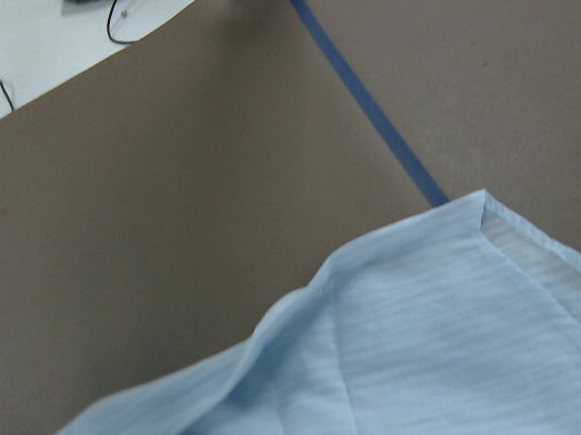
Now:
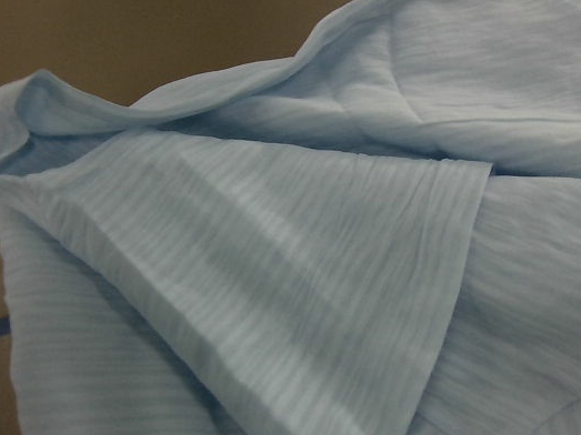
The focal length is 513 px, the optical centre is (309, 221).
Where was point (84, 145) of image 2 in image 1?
out of view
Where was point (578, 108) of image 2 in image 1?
[545, 416]
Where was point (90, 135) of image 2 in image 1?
out of view
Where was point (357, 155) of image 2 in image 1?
out of view
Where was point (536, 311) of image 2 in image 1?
out of view
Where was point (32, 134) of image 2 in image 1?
out of view
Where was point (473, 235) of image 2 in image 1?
out of view
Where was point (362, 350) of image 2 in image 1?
out of view
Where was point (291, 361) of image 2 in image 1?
out of view
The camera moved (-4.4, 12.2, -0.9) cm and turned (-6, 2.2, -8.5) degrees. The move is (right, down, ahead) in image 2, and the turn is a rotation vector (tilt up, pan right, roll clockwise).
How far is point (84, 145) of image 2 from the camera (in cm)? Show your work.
Same point in image 1: out of view, so can't triangulate
Estimated depth: about 23.8 cm
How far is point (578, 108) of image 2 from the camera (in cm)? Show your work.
Same point in image 1: (545, 416)
Lens distortion: small
With the camera's turn undone = (545, 416) rotated by (6, -2.2, 8.5) degrees = (488, 384)
Parallax in y = 384 - 108 = 276 px
Pixels from centre = 384 - 221 = 163 px
Depth = (focal length * move down - pixels from centre * move ahead) / parallax = (513 * 12.2 - 163 * (-0.9)) / 276 = (6258.6 - (-146.7)) / 276 = 6405.3 / 276 = 23.2 cm
